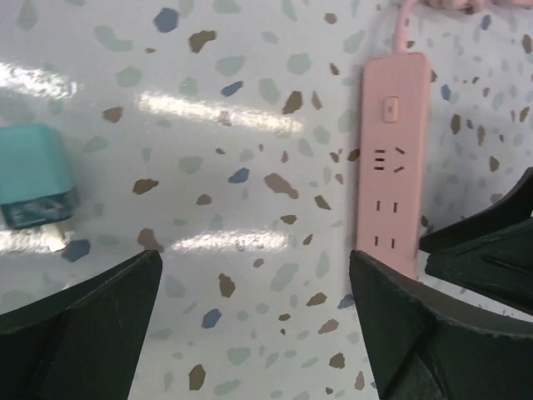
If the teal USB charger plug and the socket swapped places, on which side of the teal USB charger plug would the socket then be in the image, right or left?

left

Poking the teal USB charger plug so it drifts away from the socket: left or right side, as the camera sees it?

right

